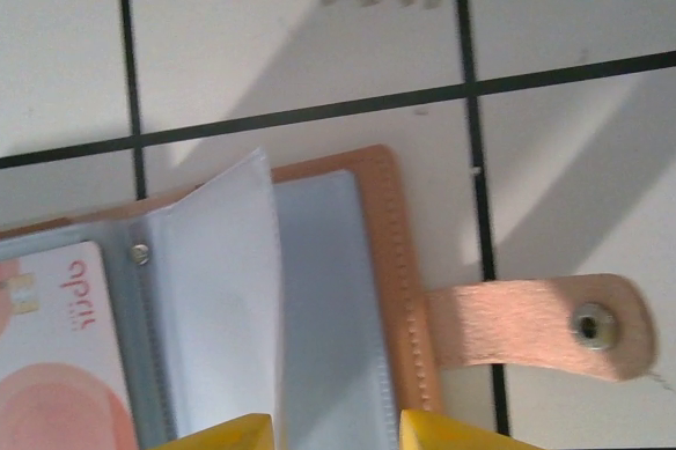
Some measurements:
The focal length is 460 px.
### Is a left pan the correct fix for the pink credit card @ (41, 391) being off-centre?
yes

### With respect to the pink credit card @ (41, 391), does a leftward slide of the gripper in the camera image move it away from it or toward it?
toward it

